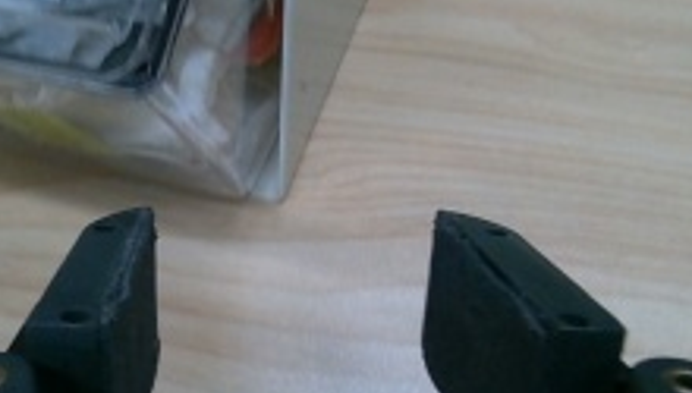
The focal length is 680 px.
### Which is the more faraway one, pixel (228,375) or pixel (564,240)?
Farther: pixel (564,240)

### How far do you reckon pixel (564,240) is from the drawer at (234,55)? A rough figure will do.
They're about 99 millimetres apart.

### Find out if the drawer at (234,55) is farther than 200 millimetres from the camera
(yes/no)
no

### Say the depth of pixel (268,105). A rough figure will do.
About 188 millimetres from the camera.

